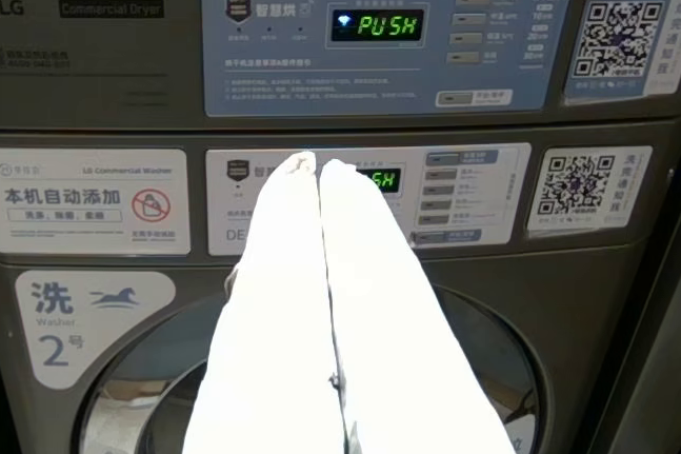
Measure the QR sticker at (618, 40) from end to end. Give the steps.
Physical size ≈ 6.2 cm
Edge pixels: (618, 1), (618, 77)
Apparent size = 77 - 1 = 76 px
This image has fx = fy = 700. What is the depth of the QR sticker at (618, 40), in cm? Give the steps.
Distance from the camera = focal length × physical size / apparent size = 700 × 6.2 / 76 = 57.1 cm
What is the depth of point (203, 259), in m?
0.630
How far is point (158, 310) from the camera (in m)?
0.658
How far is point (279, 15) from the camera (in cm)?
51.7
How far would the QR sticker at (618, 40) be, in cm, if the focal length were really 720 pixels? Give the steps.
Distance from the camera = focal length × physical size / apparent size = 720 × 6.2 / 76 = 58.7 cm
